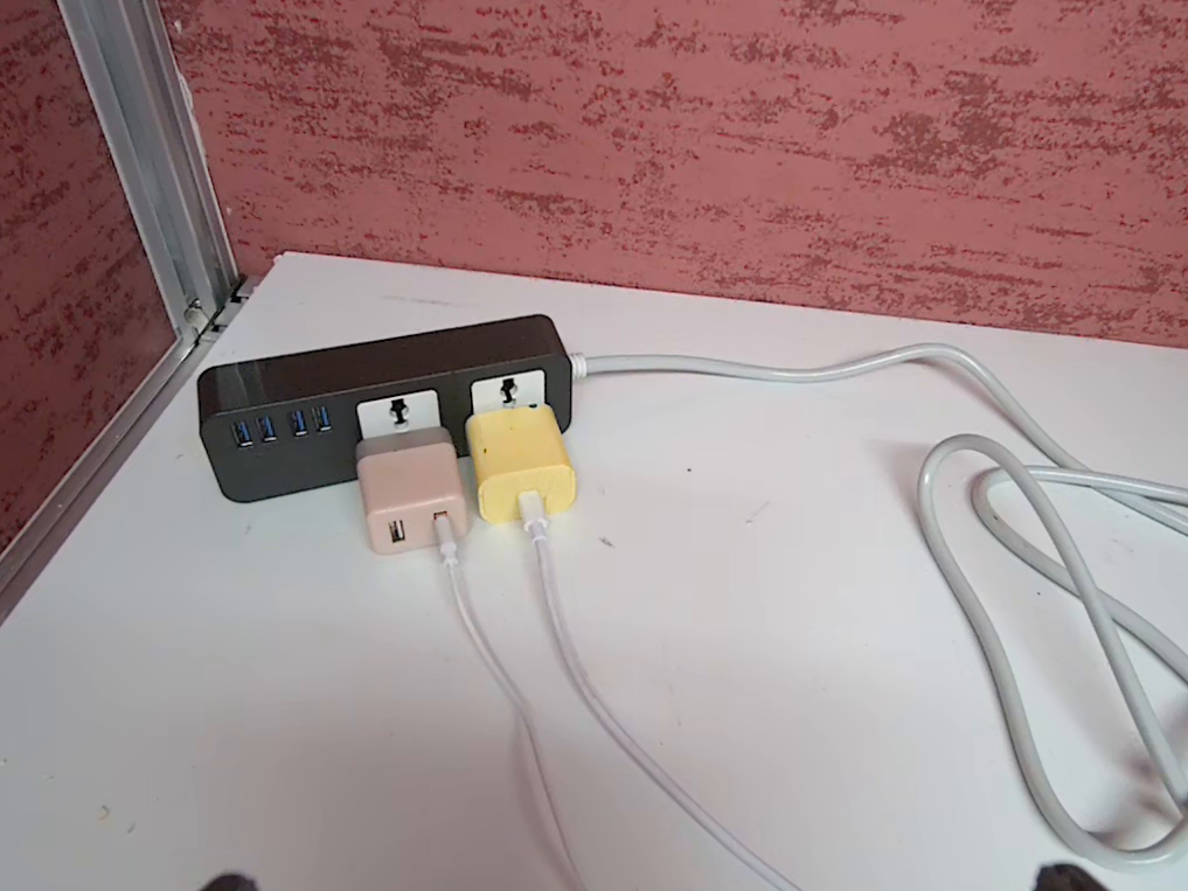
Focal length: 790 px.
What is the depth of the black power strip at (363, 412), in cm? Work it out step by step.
Physical size ≈ 15.6 cm
Edges: (201, 438), (572, 379)
Size in the image = √((572 - 201)² + (438 - 379)²) = 376 px
Distance = focal length · physical size / size in the image = 790 · 15.6 / 376 = 32.8 cm
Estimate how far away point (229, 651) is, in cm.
29.6
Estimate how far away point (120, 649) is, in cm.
29.3
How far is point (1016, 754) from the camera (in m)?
0.291
